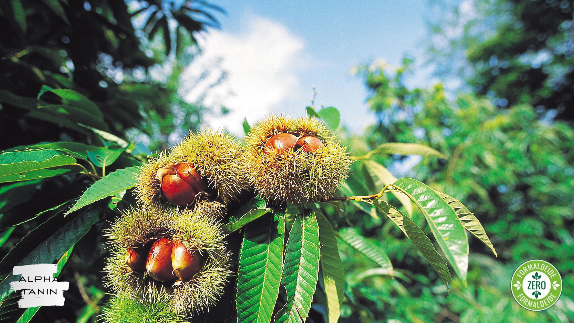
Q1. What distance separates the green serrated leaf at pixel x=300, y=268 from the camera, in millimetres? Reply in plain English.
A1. The range from the camera to the green serrated leaf at pixel x=300, y=268 is 209 millimetres.

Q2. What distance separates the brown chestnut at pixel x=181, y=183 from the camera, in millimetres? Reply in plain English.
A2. The range from the camera to the brown chestnut at pixel x=181, y=183 is 209 millimetres.

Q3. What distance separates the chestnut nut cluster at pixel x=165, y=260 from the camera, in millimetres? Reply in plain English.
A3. The range from the camera to the chestnut nut cluster at pixel x=165, y=260 is 193 millimetres.

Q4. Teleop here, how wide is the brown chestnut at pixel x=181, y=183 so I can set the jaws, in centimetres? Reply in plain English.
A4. From the image, the width of the brown chestnut at pixel x=181, y=183 is estimated at 3 centimetres.

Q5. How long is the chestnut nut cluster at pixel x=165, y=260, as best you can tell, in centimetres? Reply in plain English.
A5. End to end, the chestnut nut cluster at pixel x=165, y=260 spans about 5 centimetres.

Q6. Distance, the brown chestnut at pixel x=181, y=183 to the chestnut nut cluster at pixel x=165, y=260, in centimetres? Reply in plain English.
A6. A straight line from the brown chestnut at pixel x=181, y=183 to the chestnut nut cluster at pixel x=165, y=260 would be 5 centimetres long.

